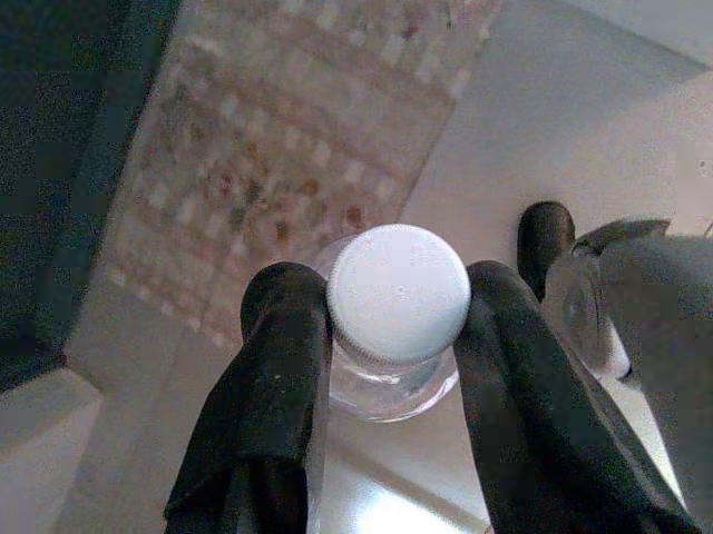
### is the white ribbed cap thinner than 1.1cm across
No.

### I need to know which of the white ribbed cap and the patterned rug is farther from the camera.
The patterned rug.

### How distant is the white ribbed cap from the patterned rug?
60.3cm.

